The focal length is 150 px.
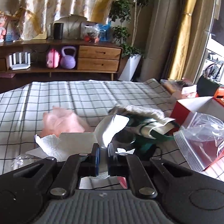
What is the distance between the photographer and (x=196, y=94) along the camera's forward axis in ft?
1.965

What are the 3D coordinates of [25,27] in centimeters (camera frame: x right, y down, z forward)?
(-95.5, -94.2, 129.5)

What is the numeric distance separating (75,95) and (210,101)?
0.549m

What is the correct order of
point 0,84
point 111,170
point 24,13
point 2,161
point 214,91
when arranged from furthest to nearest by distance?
point 0,84
point 24,13
point 214,91
point 2,161
point 111,170

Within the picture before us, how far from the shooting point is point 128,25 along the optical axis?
164.8 centimetres

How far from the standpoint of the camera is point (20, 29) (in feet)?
4.228

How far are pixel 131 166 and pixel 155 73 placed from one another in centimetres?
195.4

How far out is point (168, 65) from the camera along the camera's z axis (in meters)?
1.730

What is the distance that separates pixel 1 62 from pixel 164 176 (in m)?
1.780

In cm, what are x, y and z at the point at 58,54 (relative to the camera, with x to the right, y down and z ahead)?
(-57.3, -62.5, 149.6)

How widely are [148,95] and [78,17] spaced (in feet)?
4.933

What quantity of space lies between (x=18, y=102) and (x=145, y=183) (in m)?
0.496

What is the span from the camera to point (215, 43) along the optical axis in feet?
5.210

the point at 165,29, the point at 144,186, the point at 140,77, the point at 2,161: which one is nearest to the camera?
the point at 144,186

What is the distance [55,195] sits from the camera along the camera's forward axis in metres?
0.051

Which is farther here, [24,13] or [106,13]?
[106,13]

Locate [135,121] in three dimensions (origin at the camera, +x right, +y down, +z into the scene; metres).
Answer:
(0.053, 0.021, 0.332)

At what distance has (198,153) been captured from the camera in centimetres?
19.2

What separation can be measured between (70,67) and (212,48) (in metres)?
1.888

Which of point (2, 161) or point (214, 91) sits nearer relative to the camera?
point (2, 161)

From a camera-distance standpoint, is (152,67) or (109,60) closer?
(109,60)

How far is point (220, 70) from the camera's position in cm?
186.8

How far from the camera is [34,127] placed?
0.364 m
